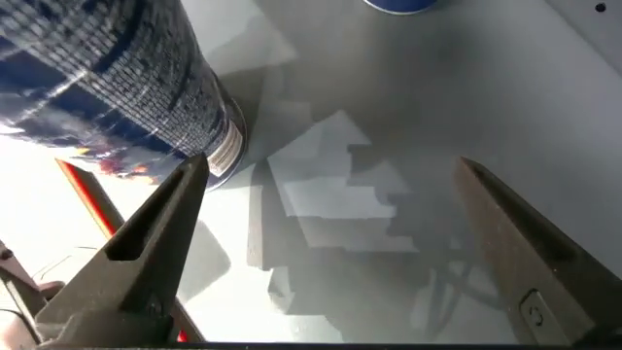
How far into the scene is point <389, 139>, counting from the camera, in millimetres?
I'd say 195 mm.

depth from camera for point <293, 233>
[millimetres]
184 mm, roughly.

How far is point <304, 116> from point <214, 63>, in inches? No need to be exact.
I get 3 in.

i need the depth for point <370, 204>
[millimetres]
About 187 mm from the camera.

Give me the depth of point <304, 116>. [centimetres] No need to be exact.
Depth: 20 cm.

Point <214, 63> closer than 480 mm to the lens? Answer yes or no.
Yes

